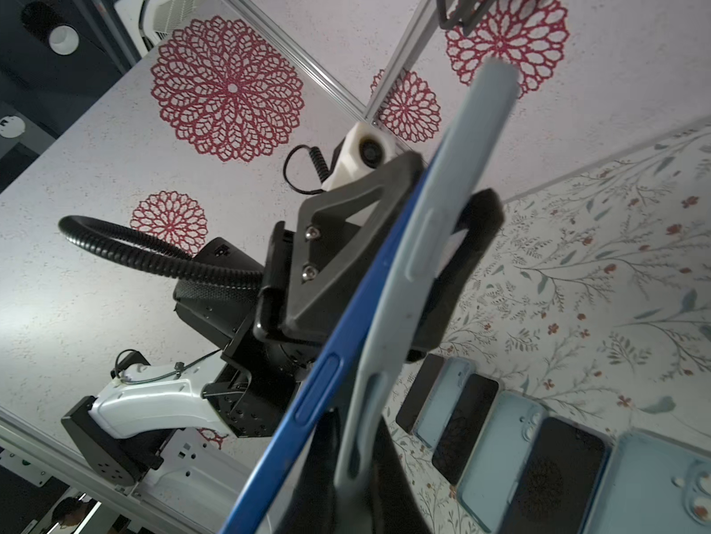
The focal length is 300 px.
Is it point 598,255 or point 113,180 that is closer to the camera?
point 598,255

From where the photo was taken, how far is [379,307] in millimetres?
69

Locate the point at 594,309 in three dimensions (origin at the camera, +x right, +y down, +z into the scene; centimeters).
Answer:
(31.3, 5.2, 39.1)

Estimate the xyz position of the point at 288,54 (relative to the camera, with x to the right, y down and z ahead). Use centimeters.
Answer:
(-18.8, -56.2, 82.7)

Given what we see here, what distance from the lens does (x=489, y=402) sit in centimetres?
43.4

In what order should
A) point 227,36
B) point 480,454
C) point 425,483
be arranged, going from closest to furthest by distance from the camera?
point 480,454, point 425,483, point 227,36

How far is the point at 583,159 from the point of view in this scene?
596 mm

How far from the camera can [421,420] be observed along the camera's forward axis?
546mm

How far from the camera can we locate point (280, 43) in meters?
0.817

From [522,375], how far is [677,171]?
335 millimetres

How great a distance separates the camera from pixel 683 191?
0.381 metres

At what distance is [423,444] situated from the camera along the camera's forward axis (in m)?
0.512

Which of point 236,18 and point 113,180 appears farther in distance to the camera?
point 236,18

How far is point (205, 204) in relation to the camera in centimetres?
75.1

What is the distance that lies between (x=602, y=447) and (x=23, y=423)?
0.994 meters

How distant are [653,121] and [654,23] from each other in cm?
14.4

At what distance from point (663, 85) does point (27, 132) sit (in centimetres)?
323.8

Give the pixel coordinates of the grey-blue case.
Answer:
(438,208)
